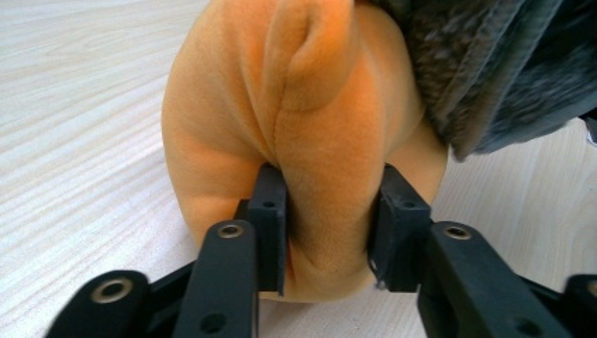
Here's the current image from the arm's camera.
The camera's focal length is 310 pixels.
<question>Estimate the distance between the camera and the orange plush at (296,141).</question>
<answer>0.077 metres from the camera.</answer>
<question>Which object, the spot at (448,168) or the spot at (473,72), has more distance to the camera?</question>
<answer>The spot at (448,168) is further.</answer>
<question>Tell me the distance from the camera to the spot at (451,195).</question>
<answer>0.212 metres, roughly.</answer>
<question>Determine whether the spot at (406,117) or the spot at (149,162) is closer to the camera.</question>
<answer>the spot at (406,117)</answer>
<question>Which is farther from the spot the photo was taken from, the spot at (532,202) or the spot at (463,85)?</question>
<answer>It's the spot at (532,202).</answer>
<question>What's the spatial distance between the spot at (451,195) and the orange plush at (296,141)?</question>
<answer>Looks like 0.173 metres.</answer>
